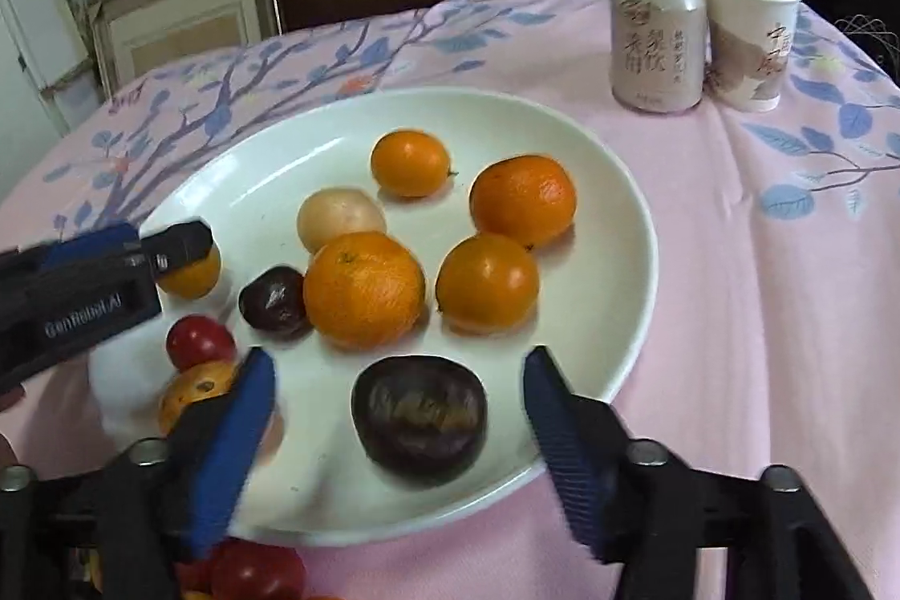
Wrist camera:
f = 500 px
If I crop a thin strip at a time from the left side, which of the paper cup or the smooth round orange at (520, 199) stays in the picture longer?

the paper cup

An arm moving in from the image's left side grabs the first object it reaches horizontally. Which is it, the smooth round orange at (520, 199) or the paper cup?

the smooth round orange

